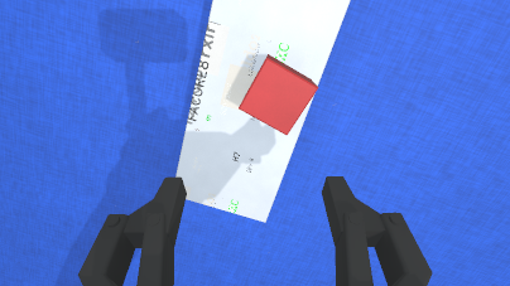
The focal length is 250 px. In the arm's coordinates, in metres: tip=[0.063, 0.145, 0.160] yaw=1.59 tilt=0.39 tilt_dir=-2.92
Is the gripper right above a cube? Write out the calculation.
Cube: at (278, 95)
Spot straight below the gripper: (263, 118)
Gap right in the image ≈ 0.011 m
Gap up in the image ≈ 0.028 m
Image right, in the arm's axes = (cos(yaw), sin(yaw)) = (cos(1.59), sin(1.59)) = (-0.019, 1.000)
Image up, in the arm's axes = (-sin(yaw), cos(yaw)) = (-1.000, -0.019)
Move = gap right * image right + gap up * image up = 0.011 * (-0.019, 1.000) + 0.028 * (-1.000, -0.019) = (-0.028, 0.010) m
New position = tip + move = (0.063, 0.145) + (-0.028, 0.010) = (0.035, 0.155) m
Length of the move = sqrt((-0.028)^2 + 0.010^2) = 0.030 m
Lined up (within 0.02 m)? 0.030 >= 0.02, so no
